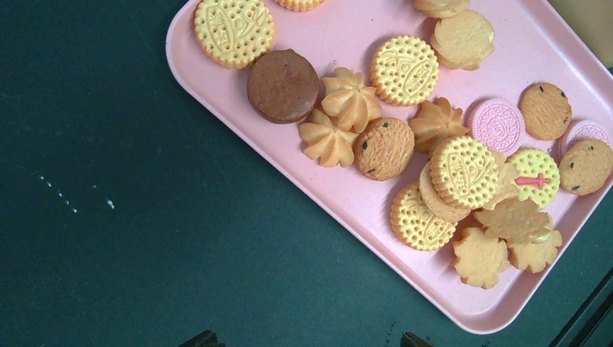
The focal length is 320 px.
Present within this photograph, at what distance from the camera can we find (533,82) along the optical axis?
23.8cm

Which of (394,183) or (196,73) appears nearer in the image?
(196,73)

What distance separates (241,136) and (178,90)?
0.052 m

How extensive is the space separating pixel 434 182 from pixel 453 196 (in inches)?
0.55

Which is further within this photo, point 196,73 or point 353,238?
point 353,238

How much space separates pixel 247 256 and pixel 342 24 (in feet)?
0.548

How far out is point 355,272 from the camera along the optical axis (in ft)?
0.717

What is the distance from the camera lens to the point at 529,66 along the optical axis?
0.237 m

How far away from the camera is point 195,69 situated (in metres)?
0.195

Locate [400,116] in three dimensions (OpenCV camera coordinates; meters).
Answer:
(0.064, -0.041, 0.219)

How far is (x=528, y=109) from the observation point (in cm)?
23.1

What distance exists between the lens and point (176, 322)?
200 millimetres

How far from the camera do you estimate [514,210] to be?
0.704 feet

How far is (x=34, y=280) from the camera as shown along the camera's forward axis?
7.34 inches

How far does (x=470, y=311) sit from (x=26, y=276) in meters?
0.293

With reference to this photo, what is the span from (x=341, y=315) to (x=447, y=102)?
164mm

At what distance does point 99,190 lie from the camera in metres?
0.191

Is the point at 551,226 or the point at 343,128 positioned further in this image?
the point at 551,226

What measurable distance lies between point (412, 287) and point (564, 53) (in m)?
0.214

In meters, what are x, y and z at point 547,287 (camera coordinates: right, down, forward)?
(0.188, 0.088, 0.245)

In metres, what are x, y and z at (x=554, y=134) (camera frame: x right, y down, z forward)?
(0.185, -0.031, 0.234)
